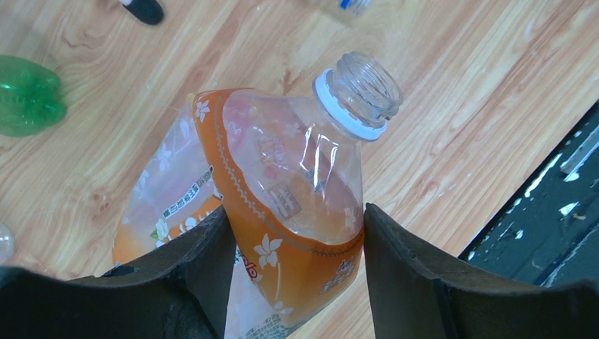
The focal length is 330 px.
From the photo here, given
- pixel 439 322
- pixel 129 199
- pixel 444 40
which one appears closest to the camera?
pixel 439 322

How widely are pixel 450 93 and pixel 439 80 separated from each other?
0.01 m

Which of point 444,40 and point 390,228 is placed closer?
point 390,228

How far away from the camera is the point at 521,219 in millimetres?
267

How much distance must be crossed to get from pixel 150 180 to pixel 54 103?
161 mm

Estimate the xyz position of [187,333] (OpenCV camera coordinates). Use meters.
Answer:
(-0.027, 0.039, 0.078)

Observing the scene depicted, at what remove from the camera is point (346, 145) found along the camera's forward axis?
117 millimetres

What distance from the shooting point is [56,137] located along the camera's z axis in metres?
0.28

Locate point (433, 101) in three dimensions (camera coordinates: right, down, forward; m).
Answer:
(0.107, -0.054, 0.259)

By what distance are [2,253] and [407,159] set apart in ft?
1.20

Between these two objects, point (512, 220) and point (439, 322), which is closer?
point (439, 322)

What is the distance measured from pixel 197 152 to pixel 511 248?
26.6 cm

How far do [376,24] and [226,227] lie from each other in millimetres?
210

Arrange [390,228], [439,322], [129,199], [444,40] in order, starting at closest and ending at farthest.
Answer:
[439,322] < [390,228] < [129,199] < [444,40]

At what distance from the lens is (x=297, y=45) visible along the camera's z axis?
0.26m

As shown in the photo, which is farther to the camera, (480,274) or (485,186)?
(485,186)

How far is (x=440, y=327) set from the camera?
66mm

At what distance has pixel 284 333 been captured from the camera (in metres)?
0.13

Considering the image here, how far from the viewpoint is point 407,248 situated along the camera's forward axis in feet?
0.31

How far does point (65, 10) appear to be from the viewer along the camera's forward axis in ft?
0.88

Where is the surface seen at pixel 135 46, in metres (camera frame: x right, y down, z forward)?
(-0.134, -0.101, 0.269)

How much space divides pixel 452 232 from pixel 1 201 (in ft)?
1.30

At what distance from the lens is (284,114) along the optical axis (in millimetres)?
126
